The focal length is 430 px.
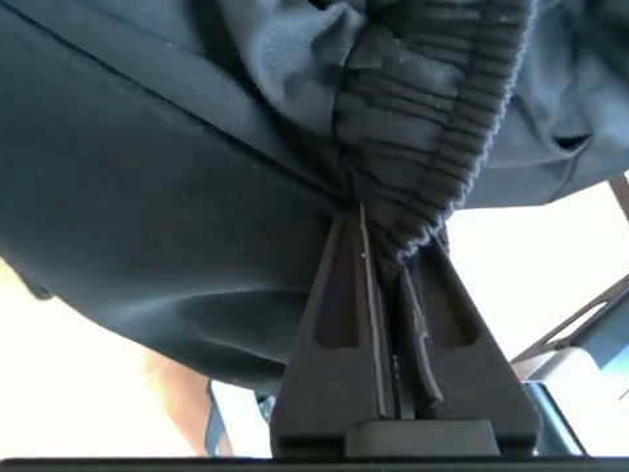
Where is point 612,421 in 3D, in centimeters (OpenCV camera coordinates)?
(26.1, 16.3, 35.3)

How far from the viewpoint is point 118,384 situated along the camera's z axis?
115.6 centimetres

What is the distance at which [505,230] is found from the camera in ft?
4.671

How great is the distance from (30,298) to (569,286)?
1653 millimetres

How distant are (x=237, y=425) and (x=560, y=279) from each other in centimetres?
117.1

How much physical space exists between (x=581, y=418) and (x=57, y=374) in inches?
47.21

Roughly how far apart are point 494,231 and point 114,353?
1.208m

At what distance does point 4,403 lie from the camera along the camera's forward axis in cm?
111.1

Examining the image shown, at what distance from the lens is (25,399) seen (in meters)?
1.119

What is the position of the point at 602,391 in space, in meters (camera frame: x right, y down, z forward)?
(0.252, 0.136, 0.354)

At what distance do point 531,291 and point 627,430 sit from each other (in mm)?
1165

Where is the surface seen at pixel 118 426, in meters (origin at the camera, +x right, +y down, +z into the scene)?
(-0.506, 0.495, 1.144)

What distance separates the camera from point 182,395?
117.8cm

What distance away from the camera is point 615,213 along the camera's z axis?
1.481 meters

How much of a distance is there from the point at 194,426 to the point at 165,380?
146mm

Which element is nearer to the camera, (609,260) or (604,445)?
(604,445)

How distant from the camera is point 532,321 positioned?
1.408 metres

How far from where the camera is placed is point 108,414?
1.144 meters

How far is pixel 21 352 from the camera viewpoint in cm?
113.1

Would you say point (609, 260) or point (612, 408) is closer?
point (612, 408)
